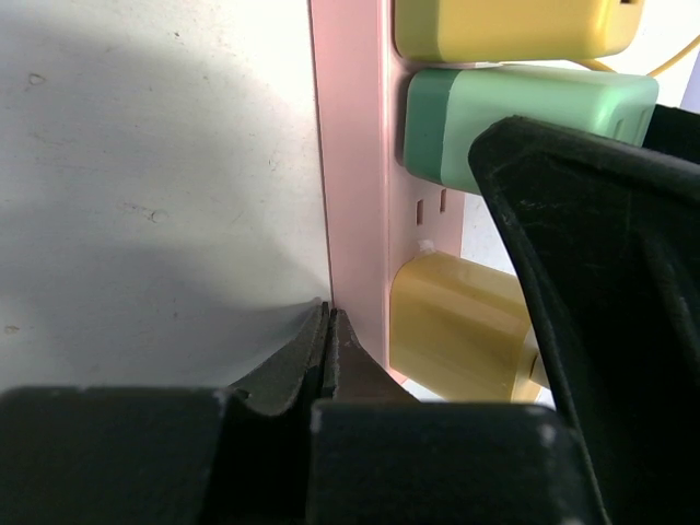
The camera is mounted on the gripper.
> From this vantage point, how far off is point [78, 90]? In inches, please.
~3.2 inches
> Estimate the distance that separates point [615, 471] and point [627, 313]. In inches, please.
~1.1 inches
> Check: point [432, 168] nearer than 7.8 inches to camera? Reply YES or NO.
YES
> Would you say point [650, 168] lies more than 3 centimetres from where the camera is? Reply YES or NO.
YES
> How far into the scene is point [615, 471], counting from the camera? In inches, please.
~2.9 inches
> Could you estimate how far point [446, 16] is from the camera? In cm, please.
~9.0 centimetres
